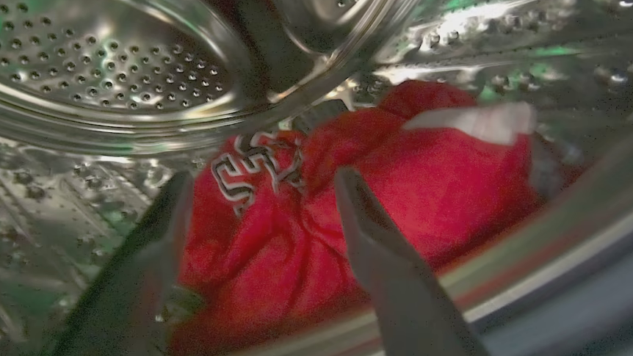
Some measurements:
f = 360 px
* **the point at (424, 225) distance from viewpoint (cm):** 21.3
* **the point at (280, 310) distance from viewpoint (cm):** 20.8
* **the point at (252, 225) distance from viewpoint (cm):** 24.3
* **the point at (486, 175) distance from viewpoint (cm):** 21.0
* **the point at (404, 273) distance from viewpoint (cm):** 7.3
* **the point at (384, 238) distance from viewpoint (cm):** 8.0
